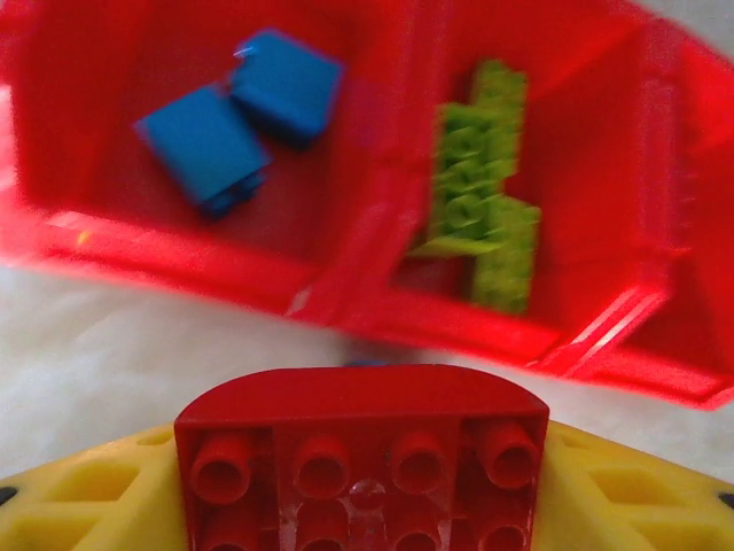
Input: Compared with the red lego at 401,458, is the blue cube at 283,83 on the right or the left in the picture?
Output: left
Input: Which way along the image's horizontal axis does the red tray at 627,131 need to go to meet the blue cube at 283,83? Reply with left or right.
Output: left
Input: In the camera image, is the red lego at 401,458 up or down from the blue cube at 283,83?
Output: down
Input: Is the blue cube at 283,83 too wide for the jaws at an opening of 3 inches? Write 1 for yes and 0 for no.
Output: 0
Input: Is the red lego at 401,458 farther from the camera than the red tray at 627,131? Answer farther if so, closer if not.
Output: closer
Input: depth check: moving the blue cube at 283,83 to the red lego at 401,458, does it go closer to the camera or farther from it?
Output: closer
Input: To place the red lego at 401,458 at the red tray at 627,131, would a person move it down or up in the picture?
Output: up
